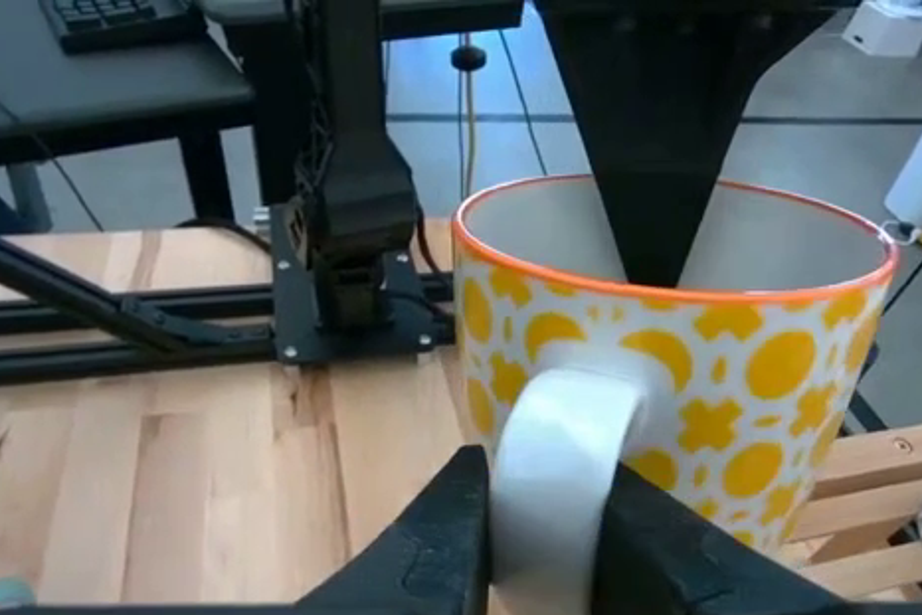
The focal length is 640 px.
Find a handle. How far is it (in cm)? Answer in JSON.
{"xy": [562, 441], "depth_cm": 8.9}
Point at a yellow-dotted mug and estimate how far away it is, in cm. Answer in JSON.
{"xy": [685, 382], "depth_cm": 10.3}
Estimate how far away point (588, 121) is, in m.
0.146
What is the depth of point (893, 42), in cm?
344.2
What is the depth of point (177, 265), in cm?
58.3
